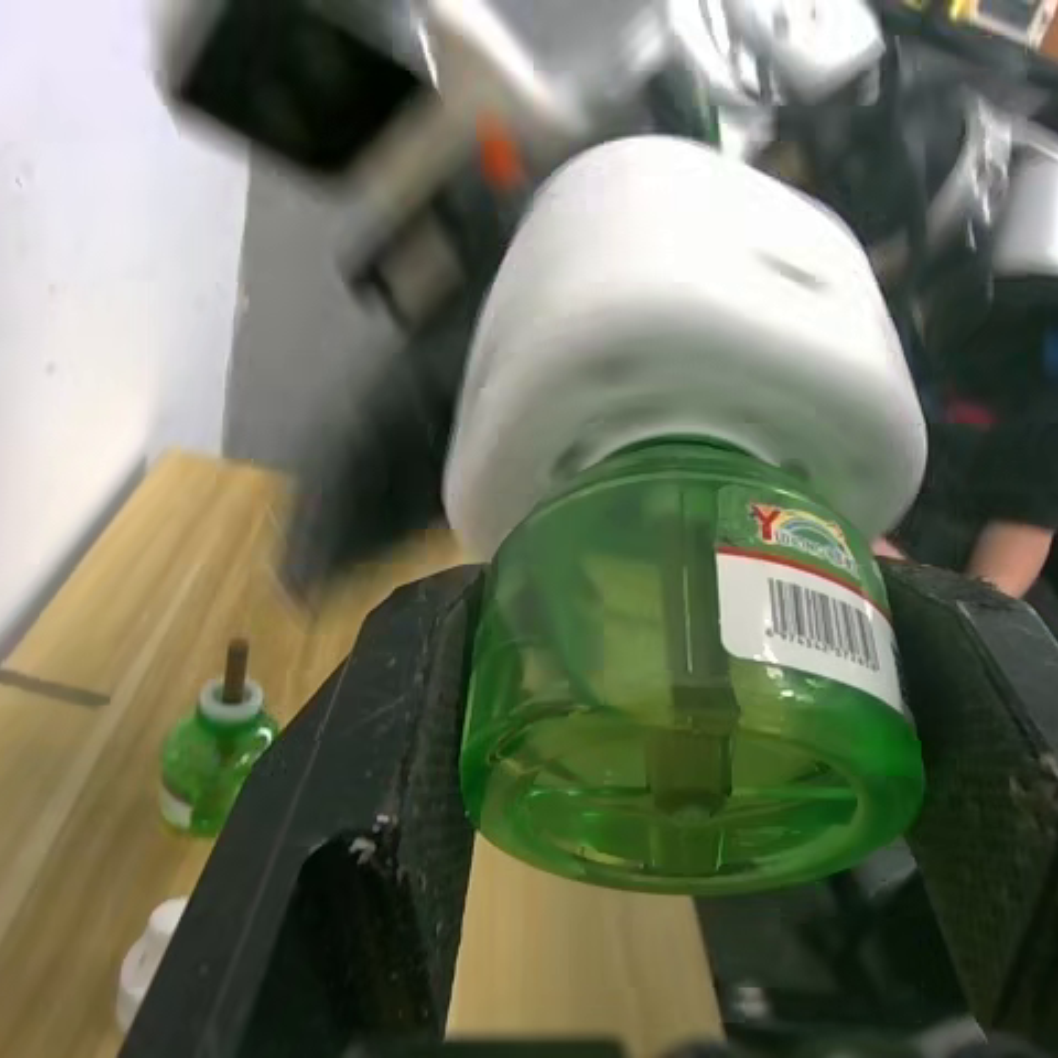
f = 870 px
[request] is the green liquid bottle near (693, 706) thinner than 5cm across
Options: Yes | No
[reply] Yes
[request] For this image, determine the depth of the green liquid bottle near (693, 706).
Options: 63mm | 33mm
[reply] 63mm
